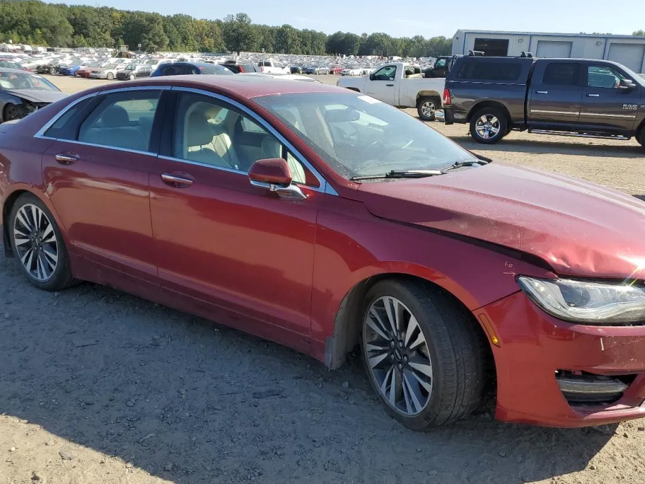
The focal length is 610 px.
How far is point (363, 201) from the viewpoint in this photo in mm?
3141

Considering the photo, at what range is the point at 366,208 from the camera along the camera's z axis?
10.2 ft

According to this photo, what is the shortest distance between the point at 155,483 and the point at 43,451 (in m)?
0.64

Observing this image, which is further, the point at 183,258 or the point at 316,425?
the point at 183,258

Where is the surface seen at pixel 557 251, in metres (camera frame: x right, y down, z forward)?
(1.03, 0.04, 2.66)

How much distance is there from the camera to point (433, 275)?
2.83 m

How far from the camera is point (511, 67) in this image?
14.5 m

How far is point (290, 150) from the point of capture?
3.45m

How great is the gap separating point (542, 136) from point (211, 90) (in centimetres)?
1528

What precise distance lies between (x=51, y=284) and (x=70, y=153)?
1.06 metres

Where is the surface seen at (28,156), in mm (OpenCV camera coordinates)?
(-2275, -658, 4773)

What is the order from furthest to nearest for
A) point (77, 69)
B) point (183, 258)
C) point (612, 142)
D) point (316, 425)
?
point (77, 69), point (612, 142), point (183, 258), point (316, 425)

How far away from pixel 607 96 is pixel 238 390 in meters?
12.7

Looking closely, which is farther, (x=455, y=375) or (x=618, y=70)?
(x=618, y=70)

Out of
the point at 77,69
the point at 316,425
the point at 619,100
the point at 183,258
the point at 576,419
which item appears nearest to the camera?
the point at 576,419

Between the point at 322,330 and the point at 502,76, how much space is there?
42.1 ft

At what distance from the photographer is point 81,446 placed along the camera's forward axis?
118 inches

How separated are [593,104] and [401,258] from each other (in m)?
12.5

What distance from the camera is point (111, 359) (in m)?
3.87

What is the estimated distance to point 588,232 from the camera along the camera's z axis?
283cm

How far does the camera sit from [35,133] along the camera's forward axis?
4829mm

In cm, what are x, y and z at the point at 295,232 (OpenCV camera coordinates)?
(-14, -5, 330)
